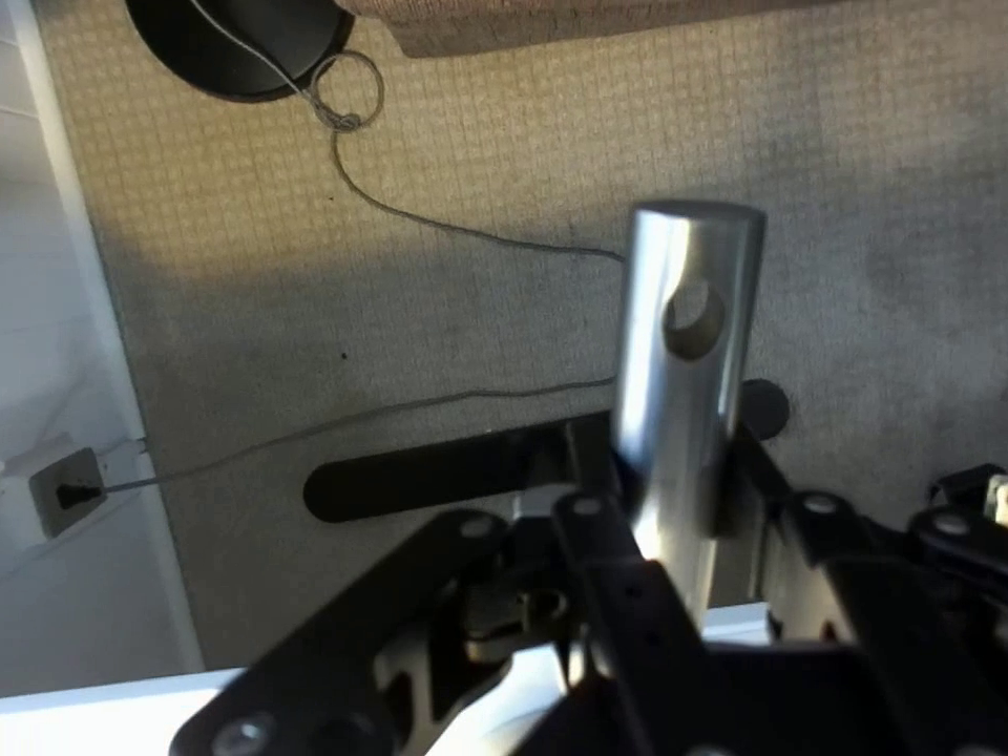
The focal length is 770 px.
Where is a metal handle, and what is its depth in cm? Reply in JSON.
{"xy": [691, 281], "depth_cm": 13.4}
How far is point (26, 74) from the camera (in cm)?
95.0
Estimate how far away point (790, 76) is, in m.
0.96
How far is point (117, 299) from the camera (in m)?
1.01
